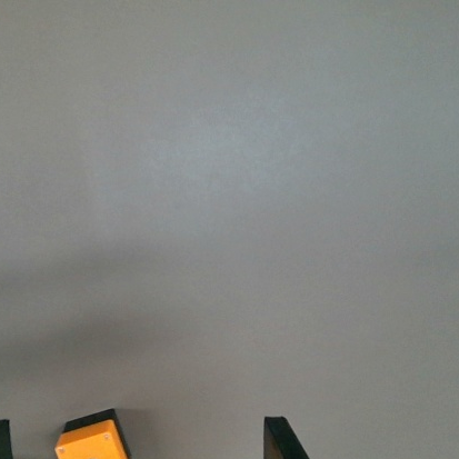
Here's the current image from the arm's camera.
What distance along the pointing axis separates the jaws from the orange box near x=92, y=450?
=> 0.343 m
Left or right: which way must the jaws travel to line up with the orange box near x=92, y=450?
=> left
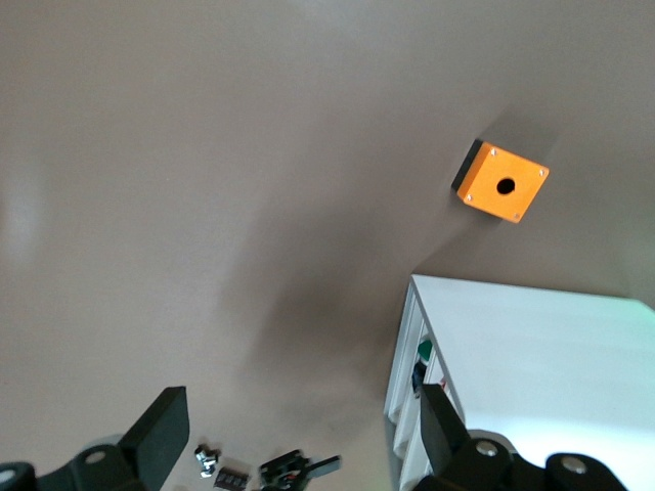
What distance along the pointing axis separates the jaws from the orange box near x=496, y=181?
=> 0.314 m
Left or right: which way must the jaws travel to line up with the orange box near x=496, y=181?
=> right
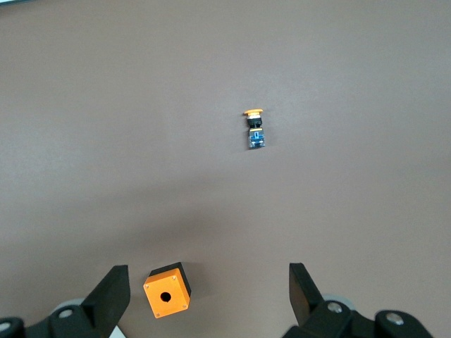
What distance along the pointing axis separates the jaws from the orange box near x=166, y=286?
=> 0.364 m
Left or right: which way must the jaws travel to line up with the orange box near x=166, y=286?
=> left
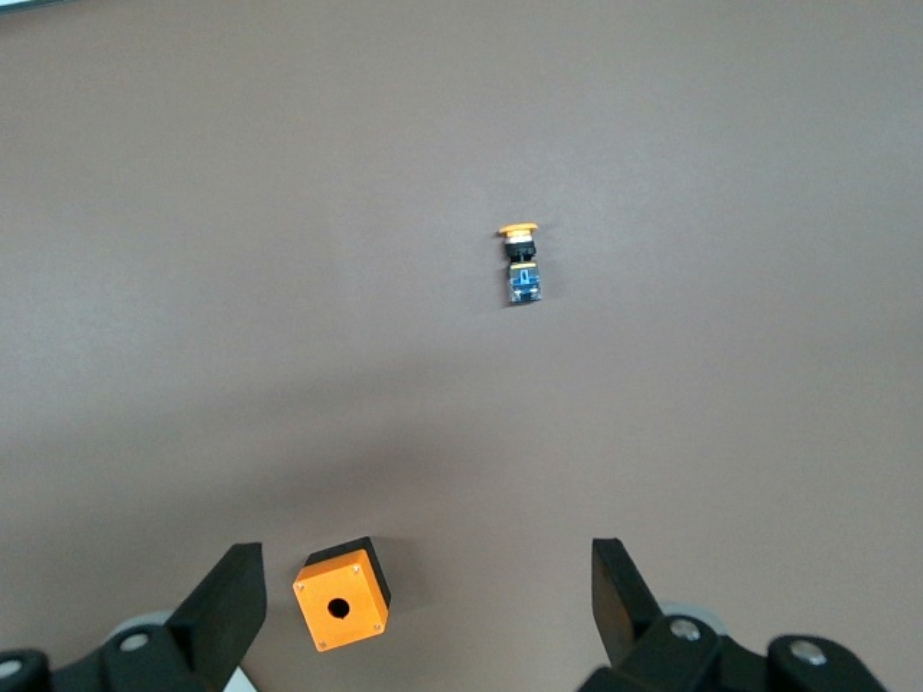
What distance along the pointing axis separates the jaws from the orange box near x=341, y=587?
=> 0.364 m
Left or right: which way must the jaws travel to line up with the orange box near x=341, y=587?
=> left
